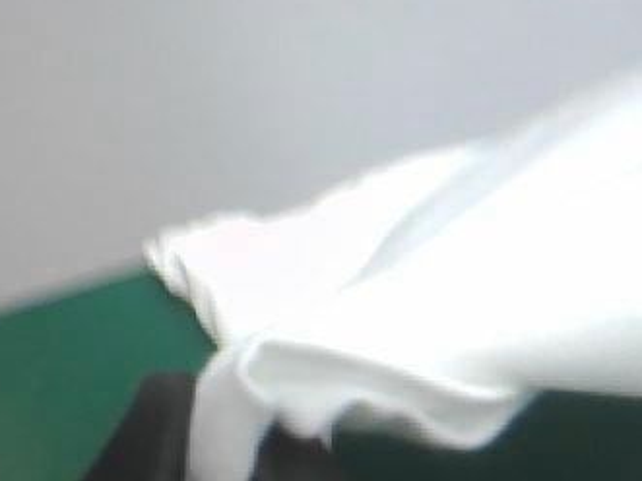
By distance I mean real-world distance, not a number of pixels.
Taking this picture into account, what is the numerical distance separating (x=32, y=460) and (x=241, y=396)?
0.430m

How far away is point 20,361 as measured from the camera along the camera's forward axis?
0.535 meters

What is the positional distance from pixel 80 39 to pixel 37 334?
0.244 metres

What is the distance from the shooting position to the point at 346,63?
61.1 cm

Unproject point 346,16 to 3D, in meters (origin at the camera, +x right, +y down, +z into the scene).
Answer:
(0.017, -0.149, 0.634)

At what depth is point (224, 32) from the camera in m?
0.653

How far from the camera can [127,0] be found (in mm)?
694

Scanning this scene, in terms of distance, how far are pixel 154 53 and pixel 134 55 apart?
0.015m

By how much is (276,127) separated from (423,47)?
0.104 meters

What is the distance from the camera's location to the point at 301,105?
1.968 ft

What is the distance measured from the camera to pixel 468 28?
1.988 feet

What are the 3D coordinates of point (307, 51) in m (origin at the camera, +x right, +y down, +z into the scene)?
(-0.009, -0.124, 0.625)

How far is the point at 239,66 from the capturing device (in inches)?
24.85

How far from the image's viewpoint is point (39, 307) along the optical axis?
0.554m

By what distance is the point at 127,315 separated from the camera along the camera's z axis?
0.541 meters

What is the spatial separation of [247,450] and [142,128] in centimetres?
54.1

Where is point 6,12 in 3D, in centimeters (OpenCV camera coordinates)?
(-24.3, -17.7, 71.6)

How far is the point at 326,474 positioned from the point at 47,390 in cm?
45.9
